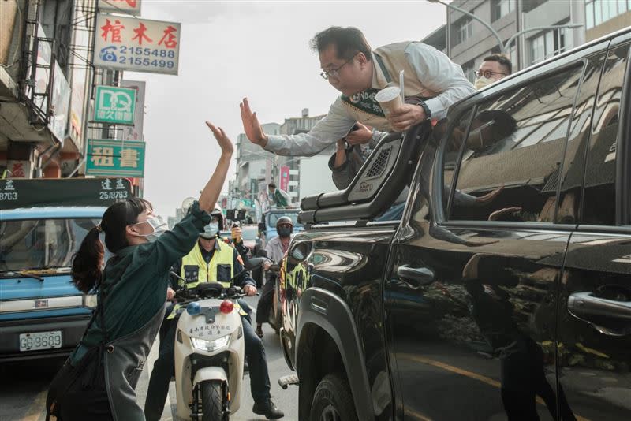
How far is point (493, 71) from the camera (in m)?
4.242
